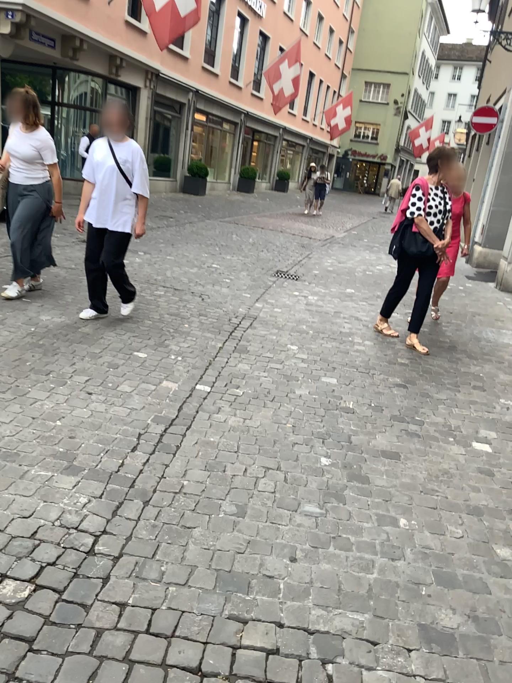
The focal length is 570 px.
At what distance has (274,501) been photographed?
2.37m

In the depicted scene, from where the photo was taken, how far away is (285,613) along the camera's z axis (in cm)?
176

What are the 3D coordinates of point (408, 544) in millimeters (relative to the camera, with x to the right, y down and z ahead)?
(589, 810, 2180)

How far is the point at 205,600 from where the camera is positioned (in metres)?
1.78

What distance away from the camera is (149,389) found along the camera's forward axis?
3359 millimetres

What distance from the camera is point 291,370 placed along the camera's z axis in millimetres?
4020

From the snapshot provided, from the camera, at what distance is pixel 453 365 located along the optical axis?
4.65 meters

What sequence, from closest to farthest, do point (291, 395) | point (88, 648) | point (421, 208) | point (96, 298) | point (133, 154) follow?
point (88, 648) → point (291, 395) → point (133, 154) → point (96, 298) → point (421, 208)

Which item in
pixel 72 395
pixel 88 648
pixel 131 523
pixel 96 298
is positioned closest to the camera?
pixel 88 648

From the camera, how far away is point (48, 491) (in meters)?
2.22

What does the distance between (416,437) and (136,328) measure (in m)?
2.33

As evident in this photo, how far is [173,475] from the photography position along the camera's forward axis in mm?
2490

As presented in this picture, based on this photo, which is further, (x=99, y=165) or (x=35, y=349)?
(x=99, y=165)

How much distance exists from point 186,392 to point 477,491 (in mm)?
1690

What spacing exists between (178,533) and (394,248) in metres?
3.59

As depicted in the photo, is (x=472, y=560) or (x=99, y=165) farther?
(x=99, y=165)

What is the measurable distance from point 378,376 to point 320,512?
1.95 meters

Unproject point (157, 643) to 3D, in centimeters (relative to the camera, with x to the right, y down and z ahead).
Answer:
(-28, 87, 160)

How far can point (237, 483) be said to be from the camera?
8.17 feet

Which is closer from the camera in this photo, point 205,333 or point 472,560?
point 472,560

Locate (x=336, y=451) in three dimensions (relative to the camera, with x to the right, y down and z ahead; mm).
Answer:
(414, 597, 2891)

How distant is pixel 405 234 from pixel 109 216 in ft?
8.17

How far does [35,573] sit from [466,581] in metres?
1.48
